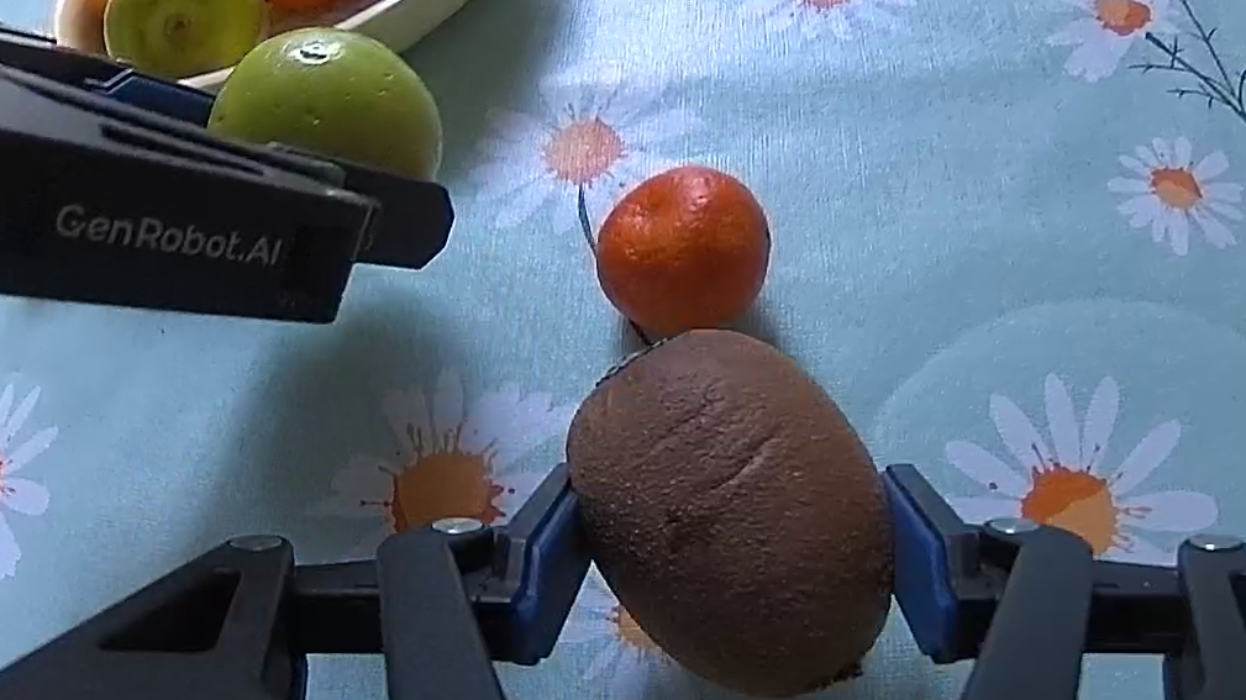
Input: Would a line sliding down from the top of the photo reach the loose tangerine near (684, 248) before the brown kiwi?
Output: Yes.
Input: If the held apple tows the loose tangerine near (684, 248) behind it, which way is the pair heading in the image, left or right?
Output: Left.
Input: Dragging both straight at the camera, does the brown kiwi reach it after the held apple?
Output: No.
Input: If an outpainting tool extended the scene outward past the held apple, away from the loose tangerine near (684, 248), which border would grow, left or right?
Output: Left.
